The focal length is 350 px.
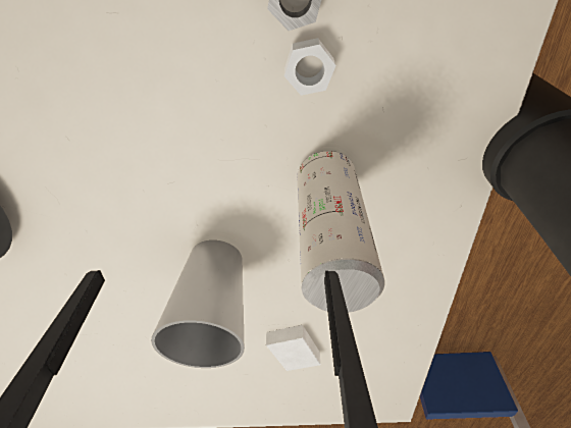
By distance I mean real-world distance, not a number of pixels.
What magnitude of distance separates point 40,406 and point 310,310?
23.45 inches

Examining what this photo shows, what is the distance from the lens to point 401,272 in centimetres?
41.4

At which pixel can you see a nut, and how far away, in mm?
[314, 81], 258 mm

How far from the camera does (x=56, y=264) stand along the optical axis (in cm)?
40.7

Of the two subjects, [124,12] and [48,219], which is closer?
[124,12]

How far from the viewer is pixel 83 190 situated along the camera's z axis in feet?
1.105

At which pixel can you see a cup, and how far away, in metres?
(206, 303), 0.307 metres

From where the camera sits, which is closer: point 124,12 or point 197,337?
point 124,12

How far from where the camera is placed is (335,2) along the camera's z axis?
0.234 meters

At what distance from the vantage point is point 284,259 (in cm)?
40.0

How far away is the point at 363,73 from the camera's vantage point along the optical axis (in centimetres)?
26.5

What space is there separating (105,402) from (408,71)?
0.744m

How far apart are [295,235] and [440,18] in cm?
22.9

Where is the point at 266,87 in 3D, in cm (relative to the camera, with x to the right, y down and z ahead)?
(-1.4, -9.9, 27.1)

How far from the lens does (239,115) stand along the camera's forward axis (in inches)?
11.29

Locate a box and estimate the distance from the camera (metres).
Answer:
(293, 348), 0.486 metres

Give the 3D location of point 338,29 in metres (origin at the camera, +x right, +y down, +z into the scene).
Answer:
(0.037, -0.130, 0.245)

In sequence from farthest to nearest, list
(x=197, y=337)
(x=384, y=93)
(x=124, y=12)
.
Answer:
1. (x=197, y=337)
2. (x=384, y=93)
3. (x=124, y=12)

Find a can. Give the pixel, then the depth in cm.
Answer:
(335, 232), 22.5 cm

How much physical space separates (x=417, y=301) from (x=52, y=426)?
798 millimetres

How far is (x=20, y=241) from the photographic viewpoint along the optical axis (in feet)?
1.254
